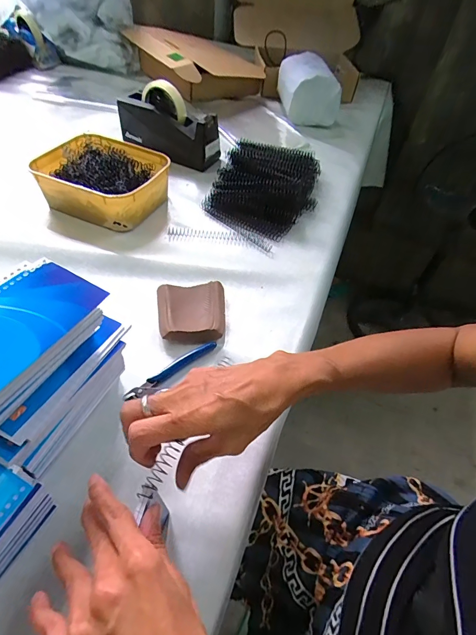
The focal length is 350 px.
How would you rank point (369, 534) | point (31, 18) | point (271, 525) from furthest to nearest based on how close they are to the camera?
point (31, 18)
point (271, 525)
point (369, 534)

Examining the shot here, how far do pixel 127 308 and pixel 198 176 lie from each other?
361 mm

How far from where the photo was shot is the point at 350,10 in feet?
3.312

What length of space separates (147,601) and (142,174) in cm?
60.7

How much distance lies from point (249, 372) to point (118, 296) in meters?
0.292

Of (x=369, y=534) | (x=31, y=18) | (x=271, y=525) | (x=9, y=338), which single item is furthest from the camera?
(x=31, y=18)

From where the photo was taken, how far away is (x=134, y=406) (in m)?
0.261

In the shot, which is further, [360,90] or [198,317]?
[360,90]

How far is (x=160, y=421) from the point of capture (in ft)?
0.798

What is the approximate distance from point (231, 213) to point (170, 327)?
0.277m

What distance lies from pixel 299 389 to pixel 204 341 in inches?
7.17

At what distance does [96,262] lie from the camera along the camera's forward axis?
52.1 cm

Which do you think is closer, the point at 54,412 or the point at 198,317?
the point at 54,412

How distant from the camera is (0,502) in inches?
9.89

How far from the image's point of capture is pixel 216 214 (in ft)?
2.037

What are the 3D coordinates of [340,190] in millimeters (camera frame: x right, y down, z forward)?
(208, -257, 711)

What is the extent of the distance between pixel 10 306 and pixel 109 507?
0.552ft

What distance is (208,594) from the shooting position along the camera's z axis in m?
0.280

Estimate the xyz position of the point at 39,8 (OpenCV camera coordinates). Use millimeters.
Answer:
(-507, -790, 898)

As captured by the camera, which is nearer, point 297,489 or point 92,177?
point 297,489

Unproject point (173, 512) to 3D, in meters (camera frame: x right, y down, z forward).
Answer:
(-0.059, 0.177, 0.320)

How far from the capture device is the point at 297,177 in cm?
61.5

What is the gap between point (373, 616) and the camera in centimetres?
29.8
